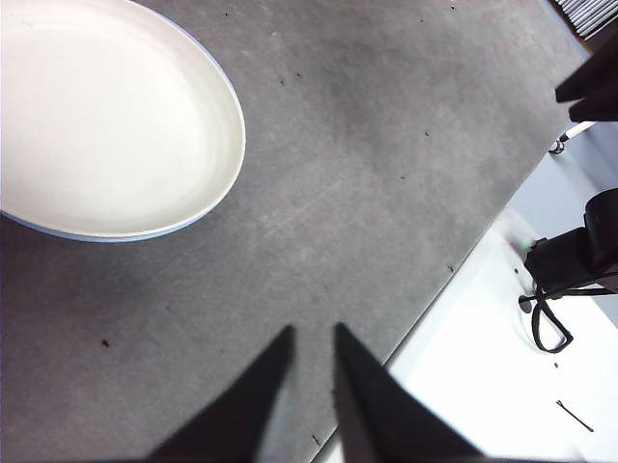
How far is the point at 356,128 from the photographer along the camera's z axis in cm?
45.1

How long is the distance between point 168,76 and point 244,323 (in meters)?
0.20

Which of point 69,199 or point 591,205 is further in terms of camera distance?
point 591,205

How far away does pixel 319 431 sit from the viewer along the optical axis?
0.32 meters

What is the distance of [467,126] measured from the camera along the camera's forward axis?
552 mm

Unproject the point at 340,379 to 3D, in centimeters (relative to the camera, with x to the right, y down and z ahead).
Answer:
(0.6, 3.4, 10.1)

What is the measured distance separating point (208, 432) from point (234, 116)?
29.8 cm

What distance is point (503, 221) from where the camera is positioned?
0.52 m

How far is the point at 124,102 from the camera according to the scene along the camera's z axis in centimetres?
32.6

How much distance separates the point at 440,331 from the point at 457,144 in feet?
0.78

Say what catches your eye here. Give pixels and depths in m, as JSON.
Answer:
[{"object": "white plate", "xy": [107, 116], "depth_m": 0.316}, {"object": "black stand", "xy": [579, 255], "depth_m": 0.453}]

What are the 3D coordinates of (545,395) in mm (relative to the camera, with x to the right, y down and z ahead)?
(230, 165, 443)

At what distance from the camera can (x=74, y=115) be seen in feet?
1.00

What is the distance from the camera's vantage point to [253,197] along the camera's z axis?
1.187 feet

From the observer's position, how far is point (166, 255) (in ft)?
1.02

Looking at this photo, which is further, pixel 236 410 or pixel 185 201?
pixel 185 201

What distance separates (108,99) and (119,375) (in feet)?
0.64

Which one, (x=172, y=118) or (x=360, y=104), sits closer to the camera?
(x=172, y=118)
